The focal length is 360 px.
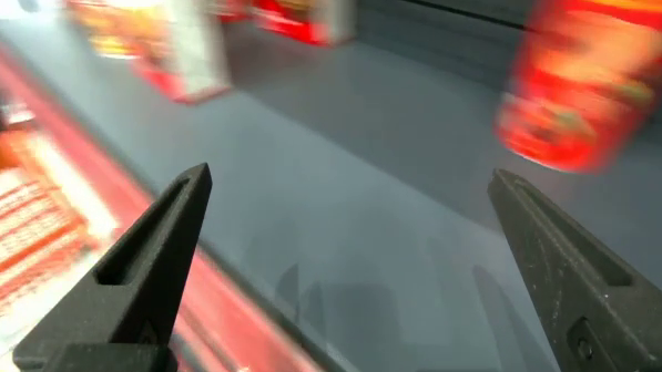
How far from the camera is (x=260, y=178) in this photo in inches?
9.42

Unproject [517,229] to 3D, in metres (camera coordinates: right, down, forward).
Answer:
(0.055, 0.013, 0.107)

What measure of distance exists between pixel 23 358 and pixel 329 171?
195mm

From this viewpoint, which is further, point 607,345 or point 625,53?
point 625,53

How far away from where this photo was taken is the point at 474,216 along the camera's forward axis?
0.698 feet

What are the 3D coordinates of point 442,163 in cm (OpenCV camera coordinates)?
(7.6, -1.5, 24.8)

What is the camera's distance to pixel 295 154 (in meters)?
0.257

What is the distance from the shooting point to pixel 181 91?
0.292m

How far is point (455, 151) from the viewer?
258 millimetres

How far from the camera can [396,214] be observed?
0.215 m

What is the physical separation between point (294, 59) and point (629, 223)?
30.3 cm

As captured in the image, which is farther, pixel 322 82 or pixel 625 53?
pixel 322 82

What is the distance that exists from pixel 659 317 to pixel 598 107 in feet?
0.595

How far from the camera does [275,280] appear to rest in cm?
18.4

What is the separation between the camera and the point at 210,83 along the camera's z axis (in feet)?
1.000

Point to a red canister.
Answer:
(579,83)

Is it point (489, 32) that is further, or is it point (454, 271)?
point (489, 32)

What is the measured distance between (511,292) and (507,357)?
0.033 metres
